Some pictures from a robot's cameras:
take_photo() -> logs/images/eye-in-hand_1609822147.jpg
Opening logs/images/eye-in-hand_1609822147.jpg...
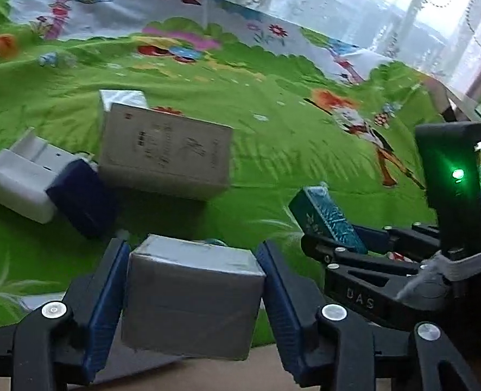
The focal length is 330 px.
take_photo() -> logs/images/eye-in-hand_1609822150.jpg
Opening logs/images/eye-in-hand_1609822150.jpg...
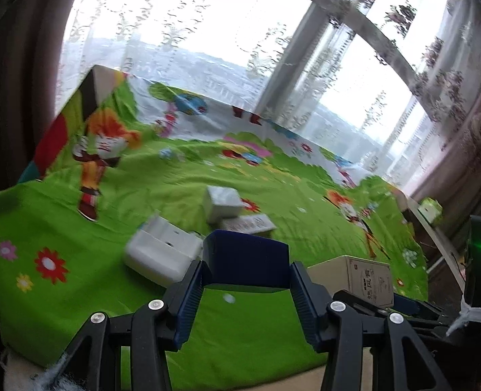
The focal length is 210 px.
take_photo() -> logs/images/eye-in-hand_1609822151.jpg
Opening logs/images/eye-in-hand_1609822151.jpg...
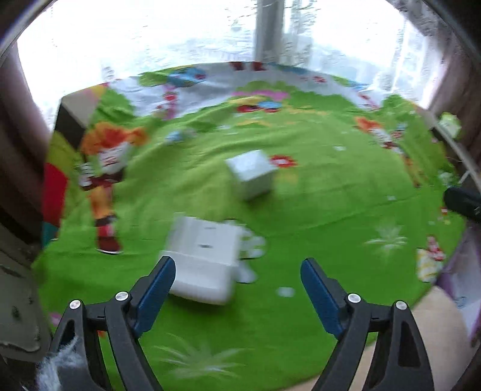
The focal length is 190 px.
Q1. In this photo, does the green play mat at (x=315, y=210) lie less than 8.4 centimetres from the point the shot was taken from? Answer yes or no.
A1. no

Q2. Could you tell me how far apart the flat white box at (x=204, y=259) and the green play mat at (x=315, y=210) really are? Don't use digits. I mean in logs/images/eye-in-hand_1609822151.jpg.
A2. fourteen centimetres

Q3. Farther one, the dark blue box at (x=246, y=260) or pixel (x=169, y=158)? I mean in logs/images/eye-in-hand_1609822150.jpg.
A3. pixel (x=169, y=158)

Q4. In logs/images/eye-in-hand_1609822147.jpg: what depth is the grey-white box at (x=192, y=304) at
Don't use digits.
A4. ten centimetres

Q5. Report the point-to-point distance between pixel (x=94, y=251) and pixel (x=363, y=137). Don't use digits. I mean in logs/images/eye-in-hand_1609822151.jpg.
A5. fifty centimetres

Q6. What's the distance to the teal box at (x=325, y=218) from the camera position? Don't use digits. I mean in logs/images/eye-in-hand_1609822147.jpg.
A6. twenty-five centimetres

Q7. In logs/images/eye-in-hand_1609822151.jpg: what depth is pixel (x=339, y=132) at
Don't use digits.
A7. thirty-two centimetres

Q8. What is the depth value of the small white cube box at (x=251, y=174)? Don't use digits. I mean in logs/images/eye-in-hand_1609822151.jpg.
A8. nineteen centimetres

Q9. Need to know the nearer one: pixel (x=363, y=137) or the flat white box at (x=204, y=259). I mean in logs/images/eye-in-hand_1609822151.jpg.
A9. the flat white box at (x=204, y=259)

